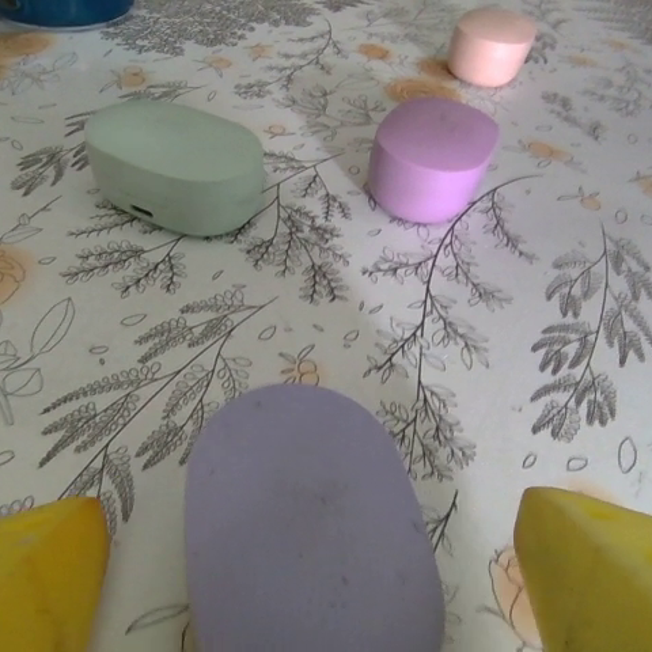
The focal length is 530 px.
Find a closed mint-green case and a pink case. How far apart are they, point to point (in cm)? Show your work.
Closed mint-green case: at (175, 166), depth: about 15.6 cm
Pink case: at (489, 45), depth: about 26.5 cm
Difference in the image plane: about 16.3 cm
Depth difference = 26.5 - 15.6 = 10.9 cm
Distance = sqrt(difference in the image plane^2 + depth difference^2) = sqrt(16.3^2 + 10.9^2) = 19.6 cm
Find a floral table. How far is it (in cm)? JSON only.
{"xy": [622, 313], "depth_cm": 16.9}
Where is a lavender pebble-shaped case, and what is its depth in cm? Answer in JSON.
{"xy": [310, 522], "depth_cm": 8.8}
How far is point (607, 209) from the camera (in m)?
0.21
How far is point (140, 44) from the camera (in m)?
0.27
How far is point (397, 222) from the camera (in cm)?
19.0
